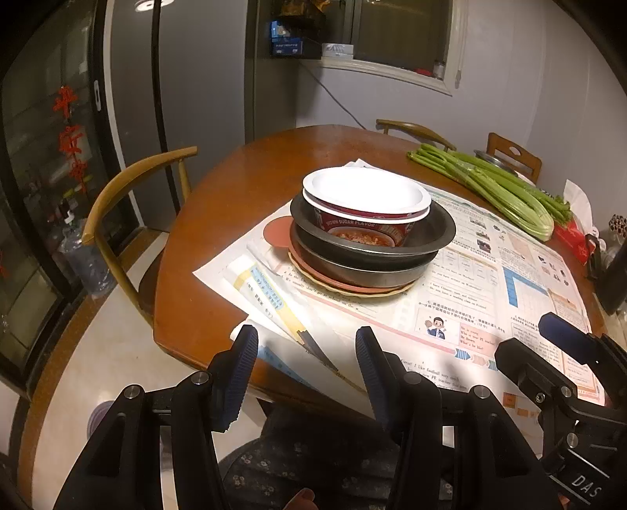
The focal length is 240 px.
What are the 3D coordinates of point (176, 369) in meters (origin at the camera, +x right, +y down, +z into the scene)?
(-0.542, 0.412, 0.817)

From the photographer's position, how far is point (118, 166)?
108.7 cm

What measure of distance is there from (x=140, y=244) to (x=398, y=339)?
168.3 cm

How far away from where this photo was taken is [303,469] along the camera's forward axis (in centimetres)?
19.5

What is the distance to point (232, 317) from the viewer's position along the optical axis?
19.0 centimetres

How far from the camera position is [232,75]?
2.139ft

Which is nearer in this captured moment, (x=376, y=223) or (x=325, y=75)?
(x=376, y=223)

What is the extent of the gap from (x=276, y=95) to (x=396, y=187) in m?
1.10

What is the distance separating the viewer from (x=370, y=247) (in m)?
0.16

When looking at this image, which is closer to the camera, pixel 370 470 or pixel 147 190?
pixel 370 470

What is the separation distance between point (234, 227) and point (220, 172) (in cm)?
18.1

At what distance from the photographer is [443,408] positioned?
63 millimetres

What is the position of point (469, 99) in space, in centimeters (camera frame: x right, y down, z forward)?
(94.9, -100.5, 92.9)

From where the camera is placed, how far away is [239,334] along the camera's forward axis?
0.11m

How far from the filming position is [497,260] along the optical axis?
273 mm

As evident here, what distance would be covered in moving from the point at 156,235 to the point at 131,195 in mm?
343

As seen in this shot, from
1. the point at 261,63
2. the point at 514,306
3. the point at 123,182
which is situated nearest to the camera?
the point at 514,306
